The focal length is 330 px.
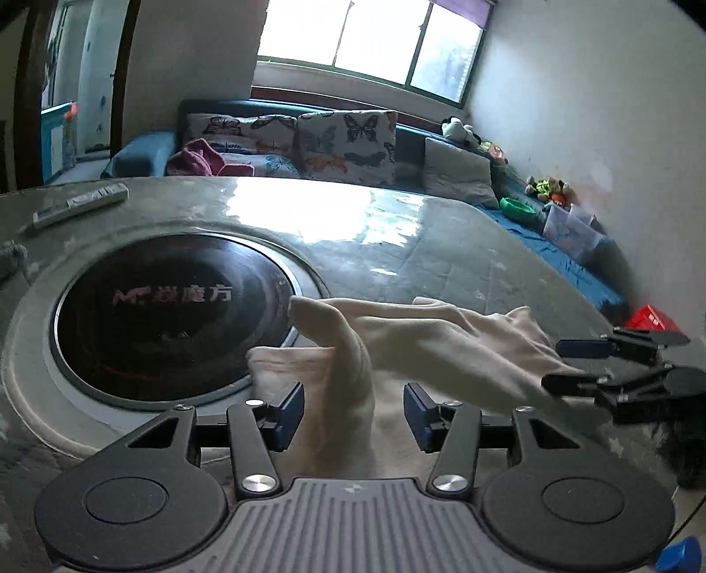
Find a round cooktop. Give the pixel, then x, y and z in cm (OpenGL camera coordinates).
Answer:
(172, 318), at (-14.1, -0.5, -22.7)

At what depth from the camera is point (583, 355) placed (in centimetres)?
26.5

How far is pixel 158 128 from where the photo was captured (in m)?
1.351

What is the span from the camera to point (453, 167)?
6.531 ft

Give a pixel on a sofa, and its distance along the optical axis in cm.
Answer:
(151, 153), 93.4 cm

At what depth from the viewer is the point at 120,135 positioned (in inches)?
49.99

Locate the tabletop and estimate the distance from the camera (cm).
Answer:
(397, 246), 41.2 cm

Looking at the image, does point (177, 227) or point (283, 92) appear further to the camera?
point (283, 92)

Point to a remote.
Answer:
(81, 203)

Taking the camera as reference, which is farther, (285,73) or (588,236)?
(285,73)

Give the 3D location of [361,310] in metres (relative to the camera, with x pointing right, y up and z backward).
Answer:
(0.005, 0.001, -0.245)

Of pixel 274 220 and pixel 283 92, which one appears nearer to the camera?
pixel 274 220

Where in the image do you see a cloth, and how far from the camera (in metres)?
[423, 347], 0.217 metres

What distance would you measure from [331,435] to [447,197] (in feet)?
6.718

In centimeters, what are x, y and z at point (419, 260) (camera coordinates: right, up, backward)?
(8.0, 6.4, -39.7)

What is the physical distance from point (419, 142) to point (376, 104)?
715mm

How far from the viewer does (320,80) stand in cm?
201.2

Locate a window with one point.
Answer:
(375, 39)

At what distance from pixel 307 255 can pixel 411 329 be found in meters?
0.163

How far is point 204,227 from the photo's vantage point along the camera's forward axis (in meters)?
0.340

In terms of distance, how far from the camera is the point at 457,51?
2191mm

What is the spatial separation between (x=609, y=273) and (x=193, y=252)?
225.7 centimetres

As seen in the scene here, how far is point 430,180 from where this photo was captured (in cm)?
198.1
